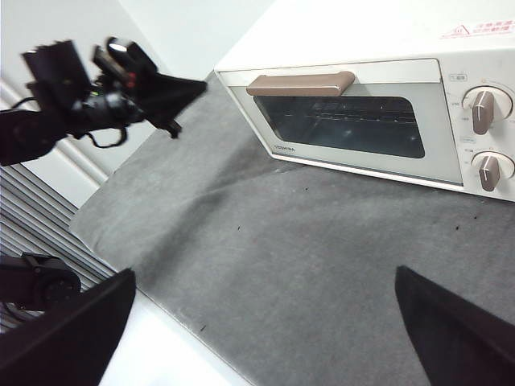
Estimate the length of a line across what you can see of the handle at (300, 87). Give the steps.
True size: about 2.4 cm
Opposite edges: (300, 75), (300, 96)
Size in the image = 96 - 75 = 21 px
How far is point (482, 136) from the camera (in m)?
0.318
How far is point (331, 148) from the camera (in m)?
0.507
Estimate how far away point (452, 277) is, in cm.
37.1
